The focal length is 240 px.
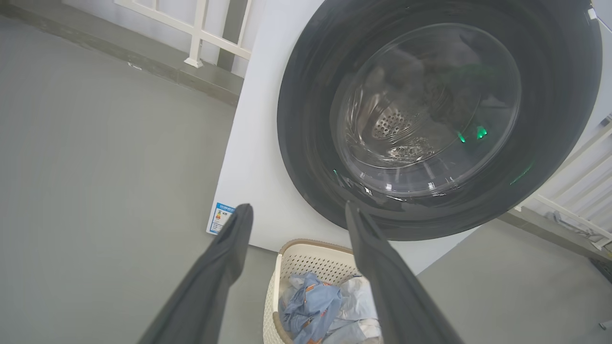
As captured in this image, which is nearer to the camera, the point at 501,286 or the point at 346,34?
the point at 346,34

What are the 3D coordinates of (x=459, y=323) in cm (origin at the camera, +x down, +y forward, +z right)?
(46.6, 68.2, 45.9)

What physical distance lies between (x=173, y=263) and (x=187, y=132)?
484mm

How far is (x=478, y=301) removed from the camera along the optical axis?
795 mm

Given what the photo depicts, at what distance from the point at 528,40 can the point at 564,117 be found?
13.5 cm

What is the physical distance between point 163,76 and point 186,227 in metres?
0.81

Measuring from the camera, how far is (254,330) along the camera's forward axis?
0.46m

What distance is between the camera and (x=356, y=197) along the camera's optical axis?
44.6cm

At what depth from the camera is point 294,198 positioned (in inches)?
19.02

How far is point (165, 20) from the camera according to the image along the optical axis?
959mm

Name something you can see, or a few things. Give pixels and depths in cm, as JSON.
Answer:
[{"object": "white railing", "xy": [198, 34], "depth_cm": 97.2}, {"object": "darker kerb", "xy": [205, 81], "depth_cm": 97.6}]

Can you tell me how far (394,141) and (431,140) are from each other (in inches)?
2.78

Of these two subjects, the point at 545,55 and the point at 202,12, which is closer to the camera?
the point at 545,55

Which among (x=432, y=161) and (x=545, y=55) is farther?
(x=432, y=161)

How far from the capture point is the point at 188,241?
1.760 ft

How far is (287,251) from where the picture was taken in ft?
1.63

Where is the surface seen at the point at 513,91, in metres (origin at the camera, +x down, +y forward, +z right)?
(-0.117, 0.355, 0.324)

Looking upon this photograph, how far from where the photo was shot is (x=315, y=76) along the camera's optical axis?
33.0 cm
